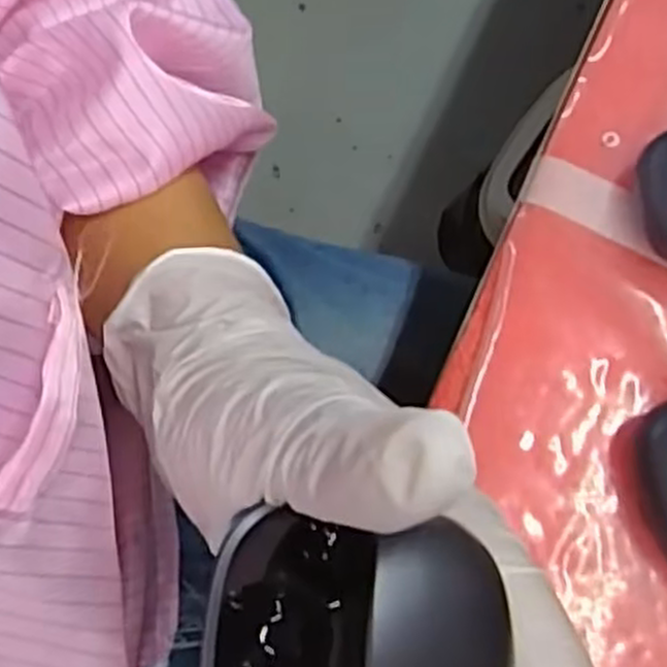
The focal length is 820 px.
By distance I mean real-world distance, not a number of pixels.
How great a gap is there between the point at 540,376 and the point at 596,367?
0.061 ft

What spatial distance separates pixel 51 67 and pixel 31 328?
0.110 metres

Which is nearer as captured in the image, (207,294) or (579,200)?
(207,294)

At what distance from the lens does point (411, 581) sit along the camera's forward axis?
0.461 feet

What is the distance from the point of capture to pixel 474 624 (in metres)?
0.145

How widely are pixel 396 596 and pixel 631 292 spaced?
168 millimetres

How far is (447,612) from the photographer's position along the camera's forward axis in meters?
0.143

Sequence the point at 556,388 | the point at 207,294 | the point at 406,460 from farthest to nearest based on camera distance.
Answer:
the point at 556,388 > the point at 207,294 > the point at 406,460

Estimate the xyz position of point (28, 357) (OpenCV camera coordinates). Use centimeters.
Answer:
(-5.7, 0.4, 15.9)

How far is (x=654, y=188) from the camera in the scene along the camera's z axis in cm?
26.0

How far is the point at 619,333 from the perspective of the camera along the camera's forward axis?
0.881 feet

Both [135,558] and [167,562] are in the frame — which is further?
[167,562]

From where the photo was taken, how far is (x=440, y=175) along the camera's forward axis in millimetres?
1081

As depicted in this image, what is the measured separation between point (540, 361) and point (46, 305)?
0.167m

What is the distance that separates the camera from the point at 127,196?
227mm

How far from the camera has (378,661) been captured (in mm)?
138

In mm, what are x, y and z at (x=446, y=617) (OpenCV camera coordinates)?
(19, 48, 143)

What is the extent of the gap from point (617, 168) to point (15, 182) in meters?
0.213

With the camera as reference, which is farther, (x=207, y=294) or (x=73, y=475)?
(x=207, y=294)

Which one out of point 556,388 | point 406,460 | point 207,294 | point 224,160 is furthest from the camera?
point 224,160

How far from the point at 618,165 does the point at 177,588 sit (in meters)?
0.236

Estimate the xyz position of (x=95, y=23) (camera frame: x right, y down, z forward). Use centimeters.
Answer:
(-6.5, -8.5, 22.3)

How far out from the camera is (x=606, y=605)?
0.823 feet
